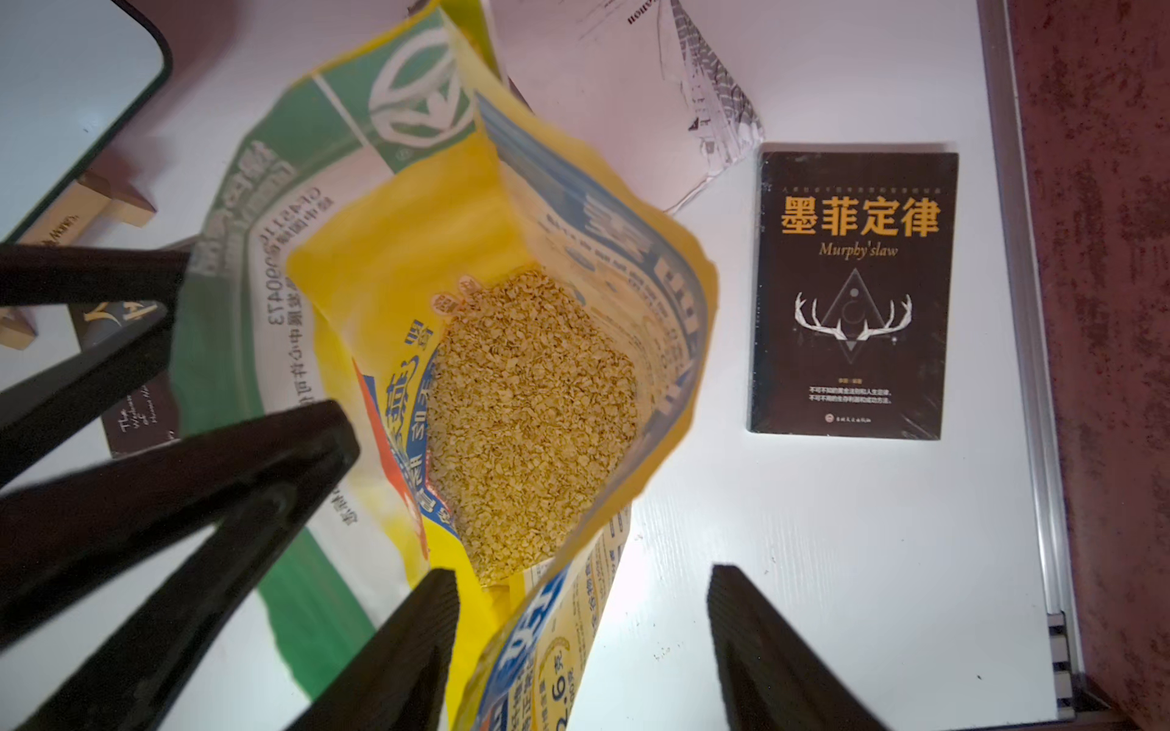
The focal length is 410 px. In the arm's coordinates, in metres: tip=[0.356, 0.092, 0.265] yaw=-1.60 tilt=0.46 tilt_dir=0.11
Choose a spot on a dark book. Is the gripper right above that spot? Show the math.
Dark book: pixel (855, 211)
Where the gripper would land: (598, 444)
Gap right in the picture ≈ 0.197 m
Gap up in the picture ≈ 0.158 m
Picture right, in the arm's axes = (cos(yaw), sin(yaw)) = (cos(-1.60), sin(-1.60)) = (-0.029, -1.000)
Picture up, in the arm's axes = (-sin(yaw), cos(yaw)) = (1.000, -0.029)
Move = gap right · picture right + gap up · picture up = 0.197 · (-0.029, -1.000) + 0.158 · (1.000, -0.029) = (0.152, -0.202) m
Target = tip + move = (0.356, 0.092) + (0.152, -0.202) = (0.508, -0.110) m
Distance to move = √(0.152² + (-0.202)²) = 0.253 m
Lined up (within 0.02 m)? 0.253 ≥ 0.02, so no
